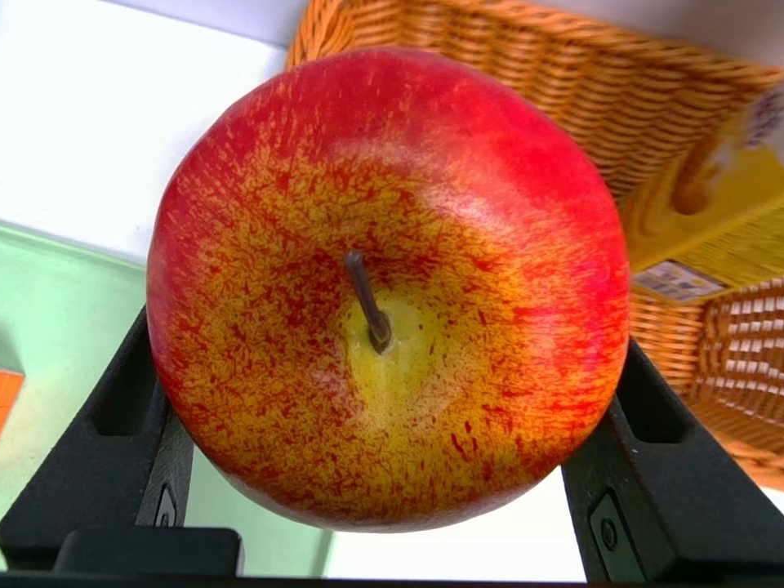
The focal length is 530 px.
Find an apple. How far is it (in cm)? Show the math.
Location: (389, 287)
Opposite edges: (147, 291), (627, 291)
Size in pixels = 627 - 147 = 480 px
Actual size: about 6.6 cm
Distance = focal length * actual size / size in pixels = 530 * 6.6 / 480 = 7.3 cm
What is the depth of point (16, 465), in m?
0.283
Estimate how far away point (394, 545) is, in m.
0.281
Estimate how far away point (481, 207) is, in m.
0.064
